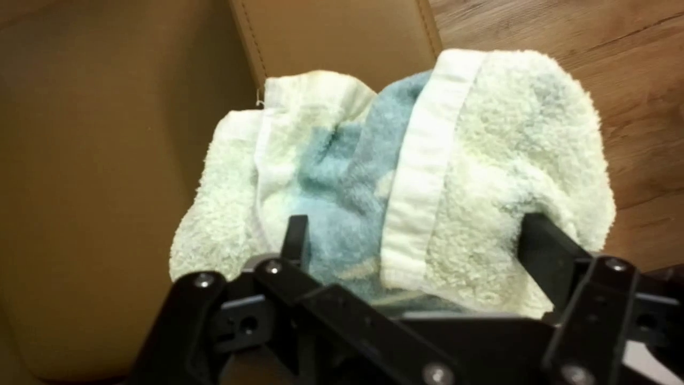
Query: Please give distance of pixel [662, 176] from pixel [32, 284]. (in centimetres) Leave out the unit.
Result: 114.0
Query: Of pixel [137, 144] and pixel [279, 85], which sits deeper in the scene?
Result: pixel [137, 144]
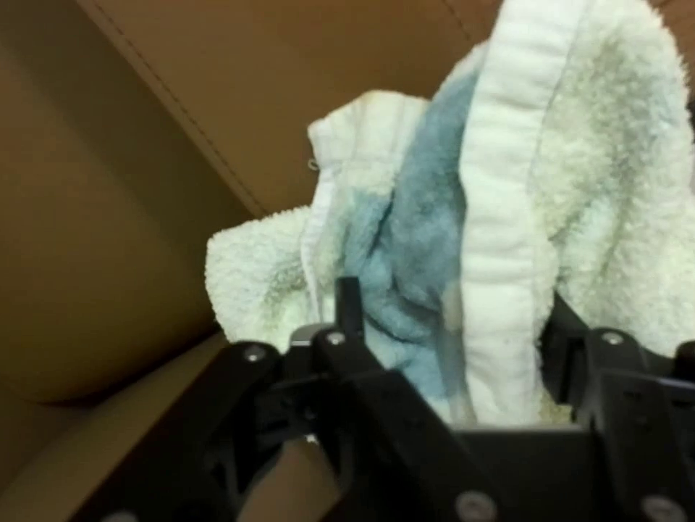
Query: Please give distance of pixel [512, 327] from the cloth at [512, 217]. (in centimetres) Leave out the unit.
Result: 2.9
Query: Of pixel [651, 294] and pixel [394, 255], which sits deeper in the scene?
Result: pixel [394, 255]
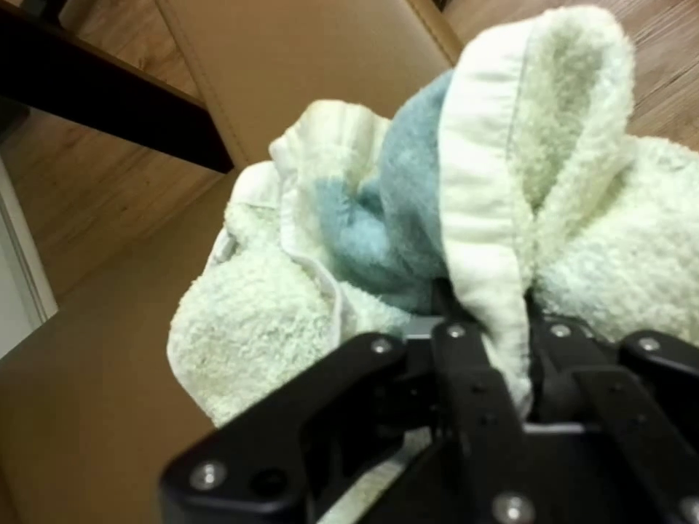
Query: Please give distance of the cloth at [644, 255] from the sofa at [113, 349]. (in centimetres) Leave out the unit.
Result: 53.0
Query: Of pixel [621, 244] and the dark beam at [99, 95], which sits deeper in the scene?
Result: dark beam at [99, 95]
